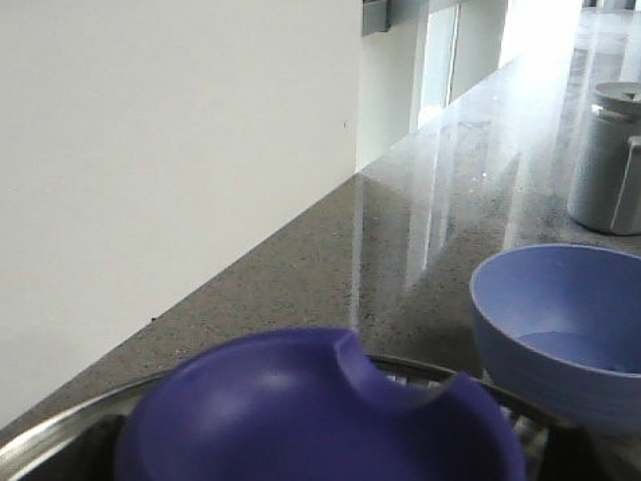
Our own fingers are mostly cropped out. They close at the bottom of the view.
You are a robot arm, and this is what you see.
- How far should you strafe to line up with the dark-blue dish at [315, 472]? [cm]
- I'd say 0.4 cm left.
